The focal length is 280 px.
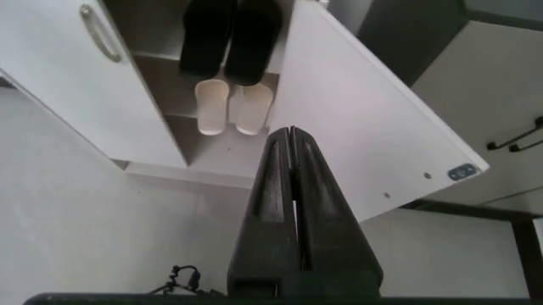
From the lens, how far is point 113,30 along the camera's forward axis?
0.42 meters

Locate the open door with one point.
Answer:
[365,127]

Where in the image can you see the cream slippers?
(212, 108)

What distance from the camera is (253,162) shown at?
3.318ft

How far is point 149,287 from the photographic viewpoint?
98.1 cm

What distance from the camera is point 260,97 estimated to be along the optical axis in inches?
29.23

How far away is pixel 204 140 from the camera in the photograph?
1.03 metres

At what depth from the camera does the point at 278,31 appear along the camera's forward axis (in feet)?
1.85

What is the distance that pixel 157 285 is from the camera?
990 millimetres
